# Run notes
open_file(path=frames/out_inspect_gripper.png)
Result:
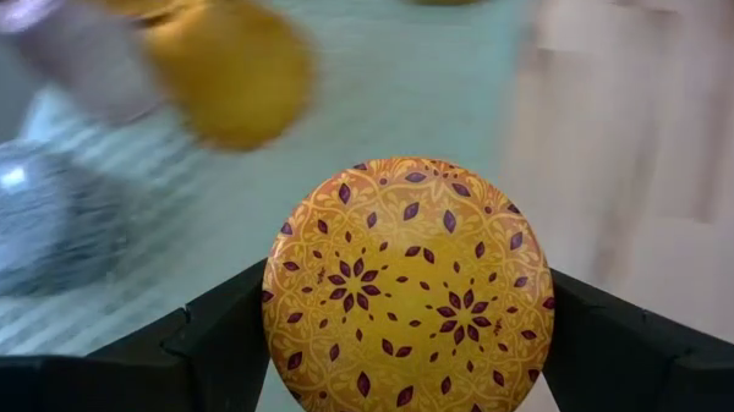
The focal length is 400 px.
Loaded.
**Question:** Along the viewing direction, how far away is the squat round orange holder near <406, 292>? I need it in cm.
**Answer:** 7.9 centimetres.

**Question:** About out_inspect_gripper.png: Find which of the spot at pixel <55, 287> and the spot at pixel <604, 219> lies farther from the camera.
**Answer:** The spot at pixel <604, 219>.

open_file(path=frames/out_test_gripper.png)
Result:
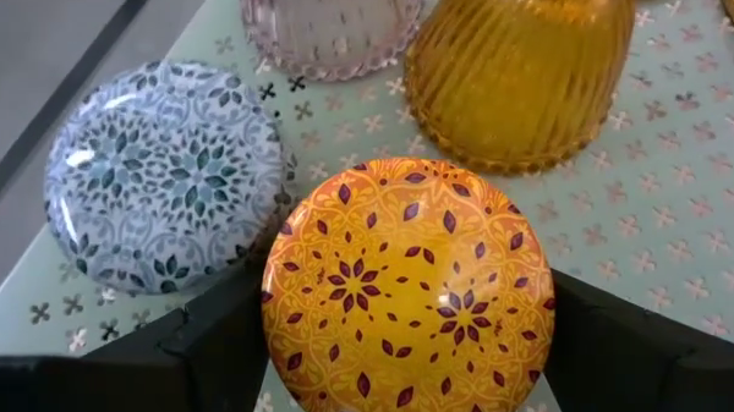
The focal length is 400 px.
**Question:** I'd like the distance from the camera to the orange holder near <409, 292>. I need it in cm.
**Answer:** 7.9 centimetres.

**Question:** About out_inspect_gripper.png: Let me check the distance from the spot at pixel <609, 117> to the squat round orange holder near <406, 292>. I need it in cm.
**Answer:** 28.3 centimetres.

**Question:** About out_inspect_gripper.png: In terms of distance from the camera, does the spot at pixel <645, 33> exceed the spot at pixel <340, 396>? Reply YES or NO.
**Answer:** YES.

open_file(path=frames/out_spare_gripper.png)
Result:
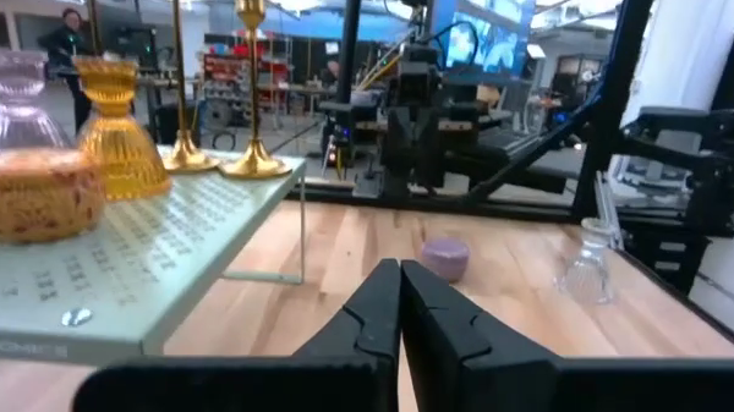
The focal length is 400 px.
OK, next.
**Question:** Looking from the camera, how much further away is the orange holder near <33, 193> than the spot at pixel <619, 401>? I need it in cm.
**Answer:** 17.4 centimetres.

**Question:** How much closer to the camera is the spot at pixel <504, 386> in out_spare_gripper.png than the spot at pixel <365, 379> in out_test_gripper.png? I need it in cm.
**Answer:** 3.1 centimetres.

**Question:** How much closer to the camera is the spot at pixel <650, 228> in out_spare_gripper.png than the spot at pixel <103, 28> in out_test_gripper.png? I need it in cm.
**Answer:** 66.2 centimetres.

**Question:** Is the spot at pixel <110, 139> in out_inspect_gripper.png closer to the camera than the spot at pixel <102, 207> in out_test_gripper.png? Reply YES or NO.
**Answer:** NO.

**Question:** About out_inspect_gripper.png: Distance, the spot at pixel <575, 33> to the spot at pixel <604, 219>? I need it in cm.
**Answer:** 14.7 centimetres.

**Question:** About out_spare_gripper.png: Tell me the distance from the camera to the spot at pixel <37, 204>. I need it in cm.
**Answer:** 21.1 centimetres.

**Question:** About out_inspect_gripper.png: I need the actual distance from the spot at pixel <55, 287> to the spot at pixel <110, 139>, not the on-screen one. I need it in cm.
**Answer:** 7.4 centimetres.

